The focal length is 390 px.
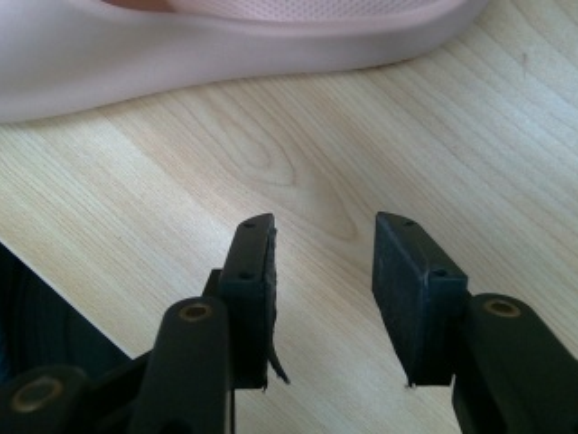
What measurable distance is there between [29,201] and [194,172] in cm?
8.1

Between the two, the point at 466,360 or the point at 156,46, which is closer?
the point at 466,360

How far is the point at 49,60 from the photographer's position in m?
0.129

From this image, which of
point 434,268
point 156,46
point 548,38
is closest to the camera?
point 434,268

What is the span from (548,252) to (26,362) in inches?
12.60

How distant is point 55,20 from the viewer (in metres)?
0.111

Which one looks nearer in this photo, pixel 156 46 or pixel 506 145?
pixel 156 46

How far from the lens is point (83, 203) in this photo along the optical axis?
0.600 ft

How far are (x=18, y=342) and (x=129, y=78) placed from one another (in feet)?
0.713

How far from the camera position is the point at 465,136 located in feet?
0.546

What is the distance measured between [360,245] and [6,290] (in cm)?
24.2

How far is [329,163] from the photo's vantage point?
6.77 inches

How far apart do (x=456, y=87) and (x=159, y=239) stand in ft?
0.481

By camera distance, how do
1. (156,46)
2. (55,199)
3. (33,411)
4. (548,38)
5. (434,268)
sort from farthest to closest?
1. (55,199)
2. (548,38)
3. (156,46)
4. (434,268)
5. (33,411)

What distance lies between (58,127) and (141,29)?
8.5cm

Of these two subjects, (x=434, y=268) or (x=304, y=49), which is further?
(x=304, y=49)

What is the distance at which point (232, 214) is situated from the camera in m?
0.178

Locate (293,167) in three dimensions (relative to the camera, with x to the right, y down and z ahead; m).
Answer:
(0.002, -0.022, 0.173)

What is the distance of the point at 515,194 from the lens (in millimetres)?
168

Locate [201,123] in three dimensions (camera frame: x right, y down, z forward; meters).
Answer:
(-0.039, -0.041, 0.174)

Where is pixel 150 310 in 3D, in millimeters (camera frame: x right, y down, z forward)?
(-66, 44, 187)

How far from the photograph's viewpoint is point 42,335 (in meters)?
0.267

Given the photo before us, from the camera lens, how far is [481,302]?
72mm
